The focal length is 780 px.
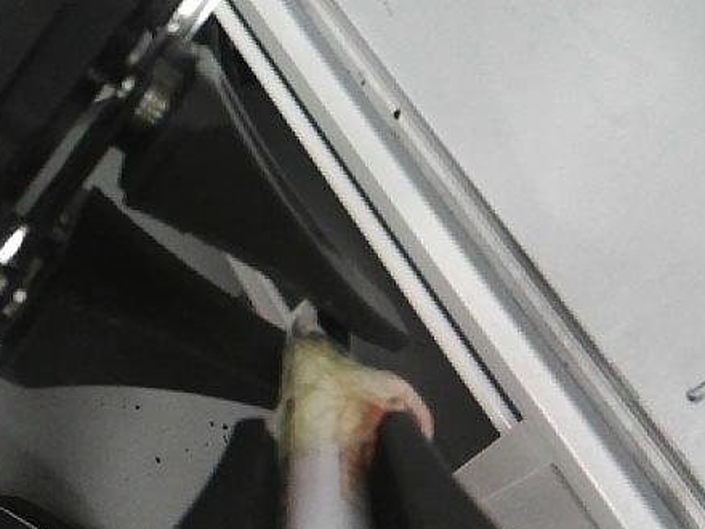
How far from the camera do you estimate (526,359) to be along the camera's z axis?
304 mm

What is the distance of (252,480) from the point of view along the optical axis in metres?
0.092

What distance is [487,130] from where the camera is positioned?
0.252 metres

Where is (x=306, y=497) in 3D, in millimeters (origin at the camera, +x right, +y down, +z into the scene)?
(-6, 30, 100)

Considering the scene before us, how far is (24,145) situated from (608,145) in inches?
5.74

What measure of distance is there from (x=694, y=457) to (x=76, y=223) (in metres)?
0.188

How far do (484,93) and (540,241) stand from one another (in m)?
0.050

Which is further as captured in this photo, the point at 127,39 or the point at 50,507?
the point at 50,507

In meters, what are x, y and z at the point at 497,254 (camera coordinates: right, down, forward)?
(0.050, -0.004, 0.274)

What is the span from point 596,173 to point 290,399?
0.127 m

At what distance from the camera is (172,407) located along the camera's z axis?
108.6 cm

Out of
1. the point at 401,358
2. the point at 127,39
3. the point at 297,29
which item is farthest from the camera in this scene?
the point at 401,358

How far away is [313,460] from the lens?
0.107 metres

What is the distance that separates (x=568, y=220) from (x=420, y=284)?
13.5 centimetres

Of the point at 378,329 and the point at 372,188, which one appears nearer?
the point at 378,329

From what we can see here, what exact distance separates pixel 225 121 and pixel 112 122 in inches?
0.69

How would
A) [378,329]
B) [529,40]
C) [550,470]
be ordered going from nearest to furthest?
[378,329] < [529,40] < [550,470]

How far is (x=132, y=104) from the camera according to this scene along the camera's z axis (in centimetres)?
12.1

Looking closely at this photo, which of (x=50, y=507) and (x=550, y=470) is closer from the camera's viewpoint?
(x=550, y=470)

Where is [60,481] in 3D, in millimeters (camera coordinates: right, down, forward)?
(-383, 284, 1021)

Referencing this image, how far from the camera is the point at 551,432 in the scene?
299mm

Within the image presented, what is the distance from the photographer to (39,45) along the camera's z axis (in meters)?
0.118

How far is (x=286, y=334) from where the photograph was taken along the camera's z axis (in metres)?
0.171
